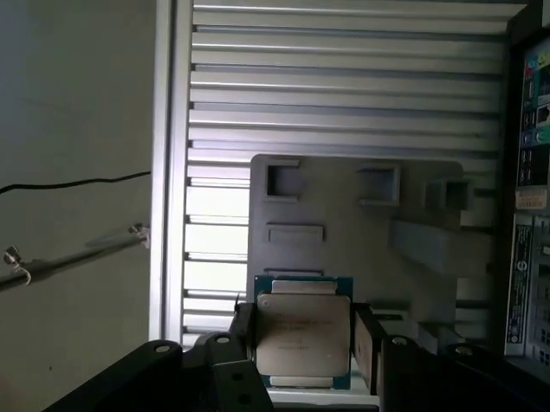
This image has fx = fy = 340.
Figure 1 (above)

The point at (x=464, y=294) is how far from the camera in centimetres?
About 35.7 centimetres
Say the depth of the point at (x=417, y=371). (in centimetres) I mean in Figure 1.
About 10.1 centimetres
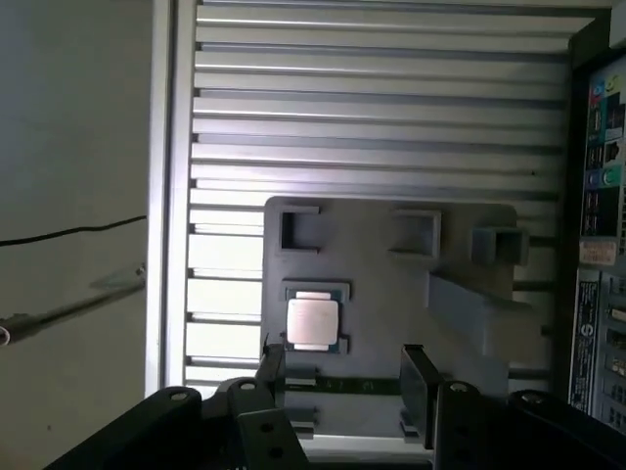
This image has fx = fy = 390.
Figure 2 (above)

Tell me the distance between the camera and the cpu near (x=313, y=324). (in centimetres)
About 32.1 centimetres
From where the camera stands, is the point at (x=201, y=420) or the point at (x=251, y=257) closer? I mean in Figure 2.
The point at (x=201, y=420)
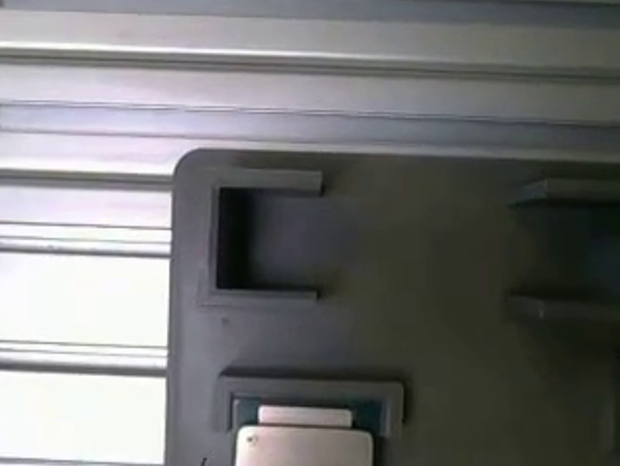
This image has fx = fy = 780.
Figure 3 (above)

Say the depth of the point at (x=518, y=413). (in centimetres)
About 24.9 centimetres
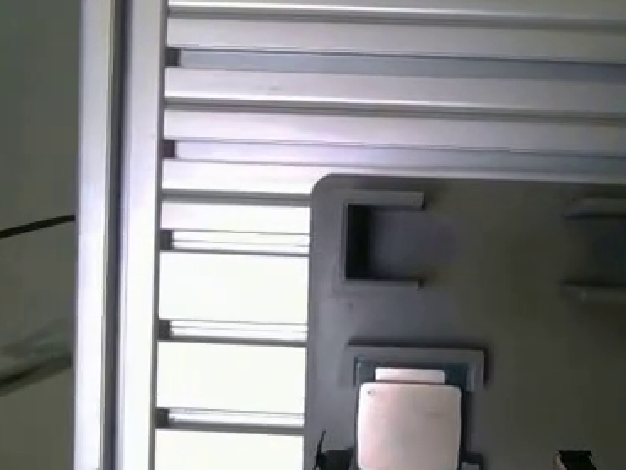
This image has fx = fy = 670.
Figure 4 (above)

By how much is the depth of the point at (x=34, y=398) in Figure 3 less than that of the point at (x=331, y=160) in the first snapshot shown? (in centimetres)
9.4 centimetres
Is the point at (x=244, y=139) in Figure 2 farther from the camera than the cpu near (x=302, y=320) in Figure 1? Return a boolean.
True
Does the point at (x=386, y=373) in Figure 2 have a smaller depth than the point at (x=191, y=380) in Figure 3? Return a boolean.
False
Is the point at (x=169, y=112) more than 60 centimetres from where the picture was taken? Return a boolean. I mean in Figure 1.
False
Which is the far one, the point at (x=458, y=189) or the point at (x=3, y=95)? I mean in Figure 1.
The point at (x=3, y=95)
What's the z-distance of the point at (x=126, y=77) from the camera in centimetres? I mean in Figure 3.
About 25.7 centimetres
